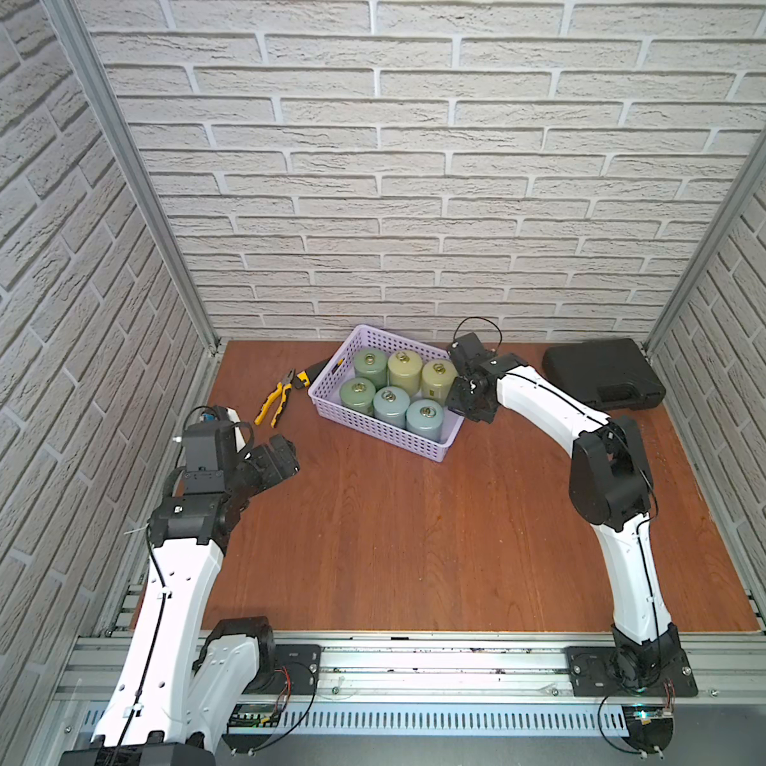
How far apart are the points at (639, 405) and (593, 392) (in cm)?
11.9
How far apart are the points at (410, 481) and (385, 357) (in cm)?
29.2
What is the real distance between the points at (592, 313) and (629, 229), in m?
0.237
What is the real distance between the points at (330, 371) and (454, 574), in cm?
51.4
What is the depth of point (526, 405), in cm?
68.7
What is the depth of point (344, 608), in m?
0.824
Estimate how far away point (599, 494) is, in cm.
58.1
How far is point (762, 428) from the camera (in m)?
0.880
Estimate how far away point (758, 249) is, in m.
0.896
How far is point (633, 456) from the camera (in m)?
0.596
